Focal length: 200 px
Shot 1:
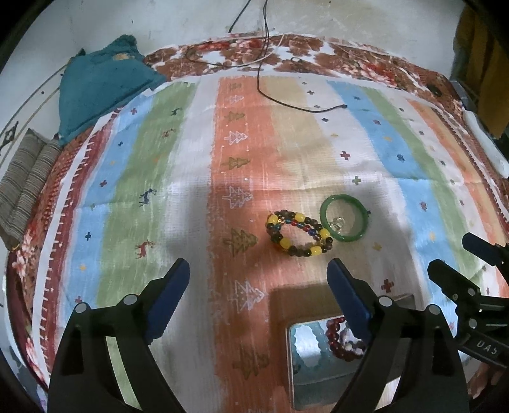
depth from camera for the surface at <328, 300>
I'd say 20.8 cm.

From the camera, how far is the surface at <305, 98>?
The camera is 40.9 cm from the surface at <305, 98>.

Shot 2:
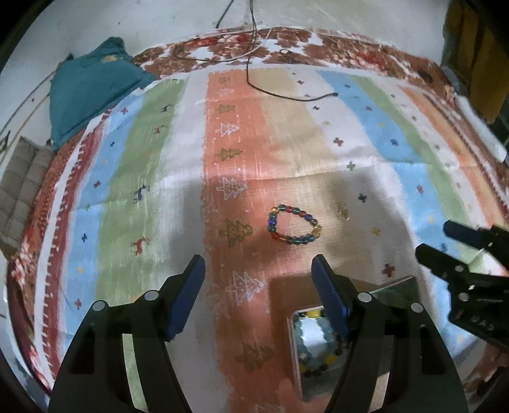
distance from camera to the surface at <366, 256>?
That's 22.4 cm.

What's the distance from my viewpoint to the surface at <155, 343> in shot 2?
4.8 cm, roughly.

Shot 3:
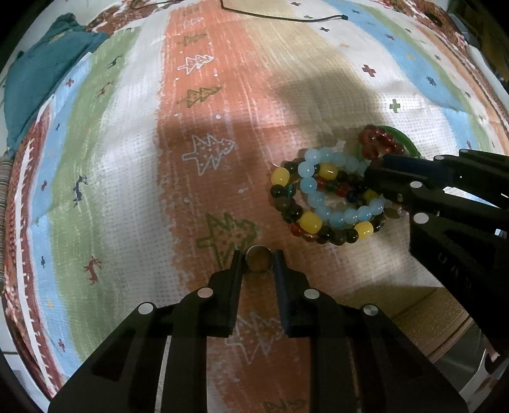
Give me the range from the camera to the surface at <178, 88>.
About 15.8 cm.

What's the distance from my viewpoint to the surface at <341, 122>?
Depth: 14.7 cm.

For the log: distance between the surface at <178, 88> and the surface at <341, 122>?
I get 15.8 cm.

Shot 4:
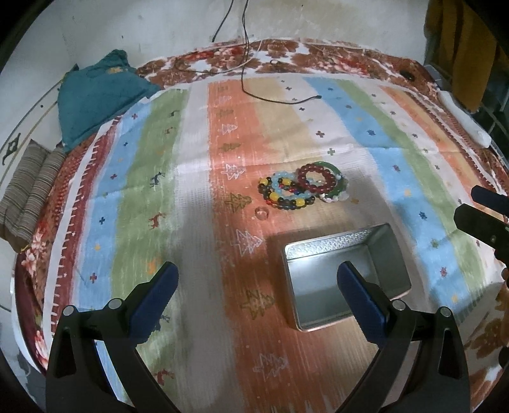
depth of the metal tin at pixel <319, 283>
It's about 23.2 cm away.

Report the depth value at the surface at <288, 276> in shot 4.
About 18.1 cm from the camera.

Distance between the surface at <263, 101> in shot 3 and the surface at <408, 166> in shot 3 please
It comes to 12.5 cm.

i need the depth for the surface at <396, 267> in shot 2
Somewhere near 21.1 cm.

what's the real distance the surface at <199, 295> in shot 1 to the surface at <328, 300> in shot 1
It comes to 15.4 cm.

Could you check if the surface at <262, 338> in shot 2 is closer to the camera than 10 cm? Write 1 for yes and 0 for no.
0

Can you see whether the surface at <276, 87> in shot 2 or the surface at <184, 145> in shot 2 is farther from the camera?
The surface at <276, 87> in shot 2 is the farther one.

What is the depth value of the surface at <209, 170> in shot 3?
Maybe 13.9 cm.

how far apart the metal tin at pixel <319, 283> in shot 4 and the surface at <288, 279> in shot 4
About 7.9 cm apart.

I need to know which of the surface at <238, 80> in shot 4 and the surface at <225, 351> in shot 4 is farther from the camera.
The surface at <238, 80> in shot 4 lies farther out.

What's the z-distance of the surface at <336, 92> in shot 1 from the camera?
43.7 cm or so.

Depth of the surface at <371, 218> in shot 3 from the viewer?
The surface at <371, 218> in shot 3 sits about 12.3 cm away.

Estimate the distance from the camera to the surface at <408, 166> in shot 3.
That's 9.5 cm.

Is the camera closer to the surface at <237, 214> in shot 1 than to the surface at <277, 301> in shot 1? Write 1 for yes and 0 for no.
0

